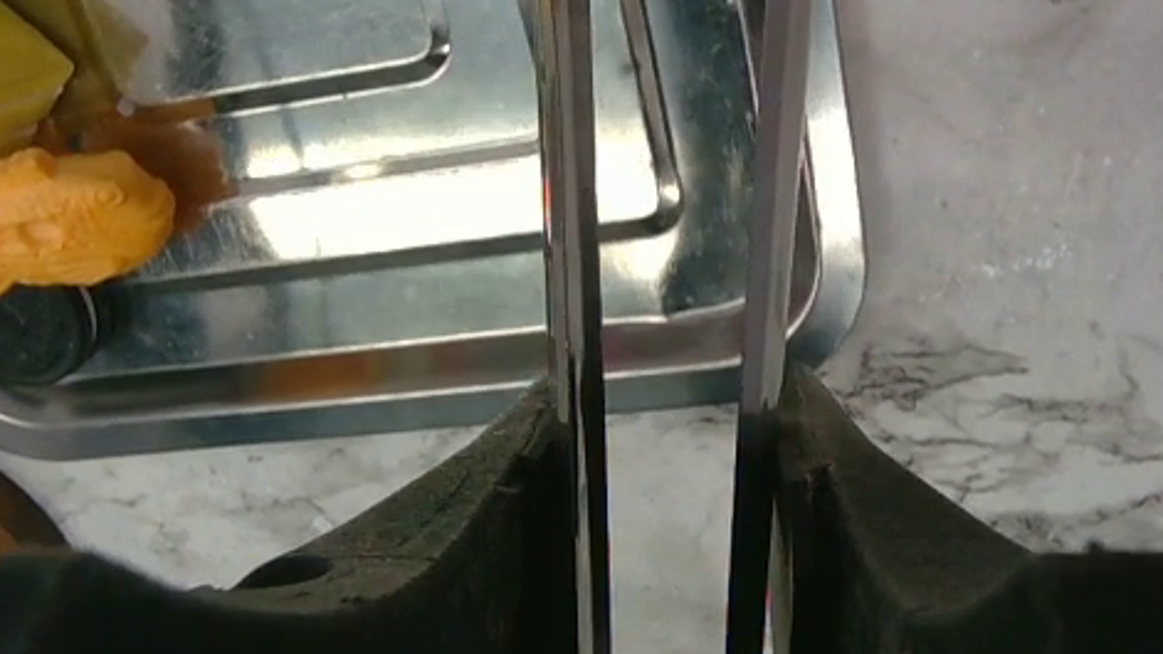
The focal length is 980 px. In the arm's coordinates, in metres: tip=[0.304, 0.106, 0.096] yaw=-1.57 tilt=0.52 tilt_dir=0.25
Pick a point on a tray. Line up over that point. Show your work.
Tray: pixel (324, 8)
Going straight down, the gripper lands at: (733, 210)
Gap right in the picture ≈ -0.092 m
Gap up in the picture ≈ 0.045 m
Picture right, in the arm's axes = (cos(yaw), sin(yaw)) = (cos(-1.57), sin(-1.57)) = (0.001, -1.000)
Picture up, in the arm's axes = (-sin(yaw), cos(yaw)) = (1.000, 0.001)
Move = gap right · picture right + gap up · picture up = -0.092 · (0.001, -1.000) + 0.045 · (1.000, 0.001) = (0.045, 0.092) m
Goal = tip + move = (0.304, 0.106) + (0.045, 0.092) = (0.349, 0.198) m
Distance to move = √(0.045² + 0.092²) = 0.102 m
Lined up already (within 0.02 m)? 0.102 ≥ 0.02, so no
